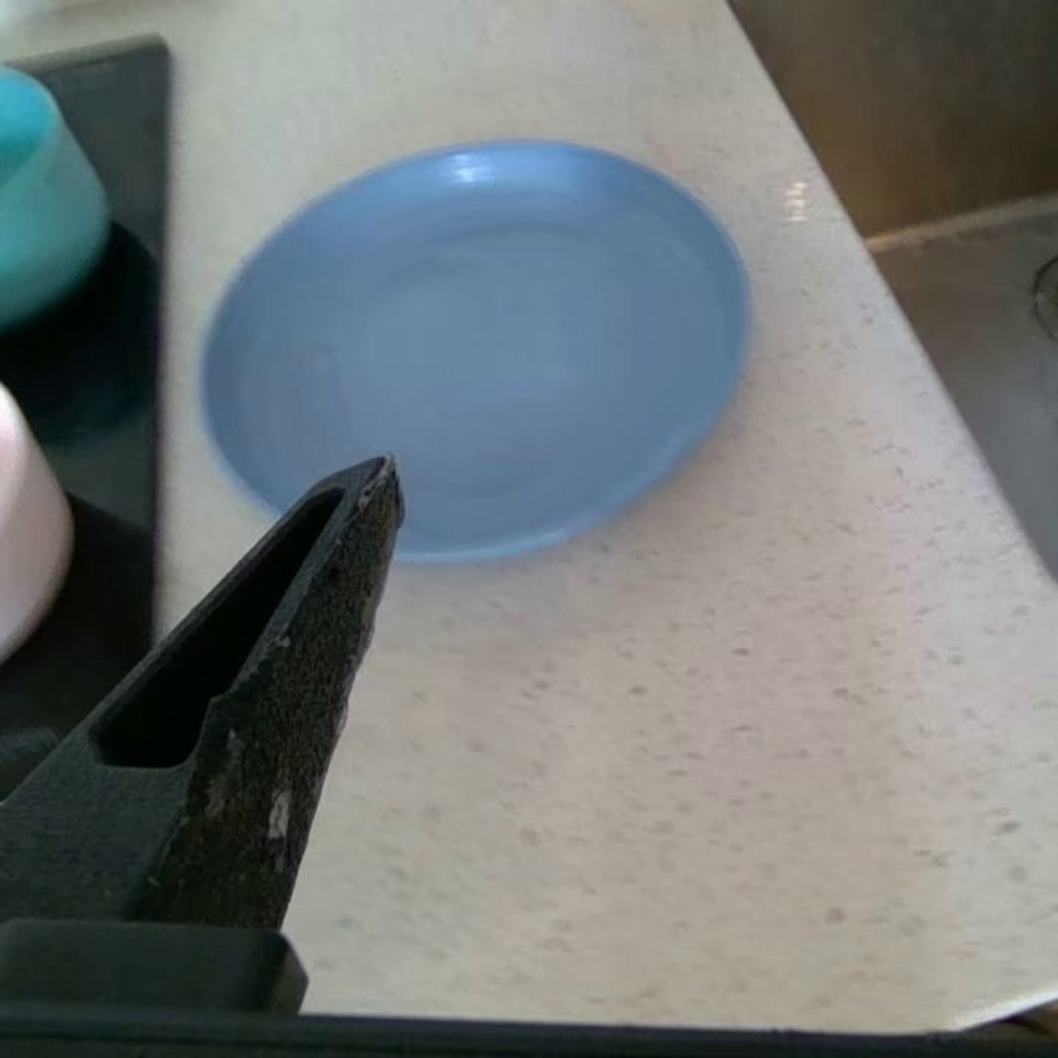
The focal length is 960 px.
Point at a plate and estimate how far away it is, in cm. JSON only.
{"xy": [475, 338], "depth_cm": 37.0}
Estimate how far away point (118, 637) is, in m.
0.308
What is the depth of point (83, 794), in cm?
7.2
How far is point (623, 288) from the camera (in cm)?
37.8
